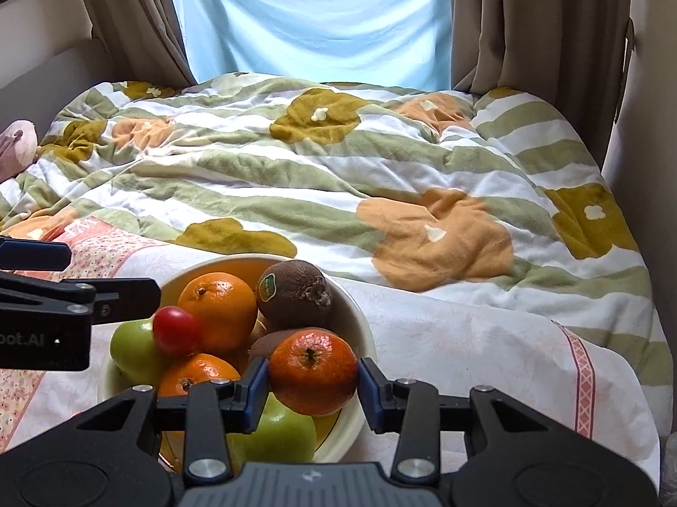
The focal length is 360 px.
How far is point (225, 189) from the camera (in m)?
0.750
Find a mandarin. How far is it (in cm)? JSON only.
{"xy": [312, 372], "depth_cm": 12.5}
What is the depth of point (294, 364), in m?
0.127
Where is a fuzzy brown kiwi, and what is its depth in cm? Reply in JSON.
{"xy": [296, 294], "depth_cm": 23.2}
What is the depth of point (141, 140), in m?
0.923
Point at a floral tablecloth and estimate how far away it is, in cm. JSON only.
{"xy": [472, 340], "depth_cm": 25.2}
